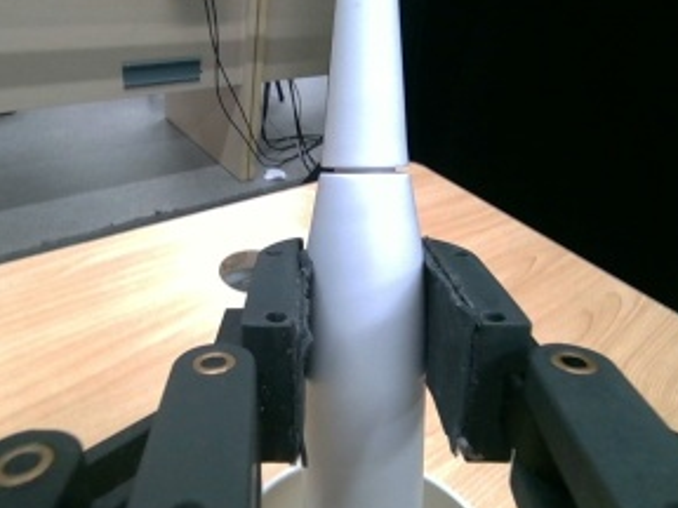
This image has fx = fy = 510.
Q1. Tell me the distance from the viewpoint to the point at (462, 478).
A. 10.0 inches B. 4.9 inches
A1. A.

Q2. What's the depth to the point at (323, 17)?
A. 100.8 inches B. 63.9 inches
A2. B.

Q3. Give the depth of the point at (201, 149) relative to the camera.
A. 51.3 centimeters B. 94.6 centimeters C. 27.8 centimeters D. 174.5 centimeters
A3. D.

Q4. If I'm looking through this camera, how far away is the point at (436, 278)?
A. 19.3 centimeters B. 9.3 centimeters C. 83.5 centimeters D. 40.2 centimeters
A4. B.

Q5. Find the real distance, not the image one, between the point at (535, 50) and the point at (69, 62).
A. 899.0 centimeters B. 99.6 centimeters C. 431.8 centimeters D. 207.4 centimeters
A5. B.

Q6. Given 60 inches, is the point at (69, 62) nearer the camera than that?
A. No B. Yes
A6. B.

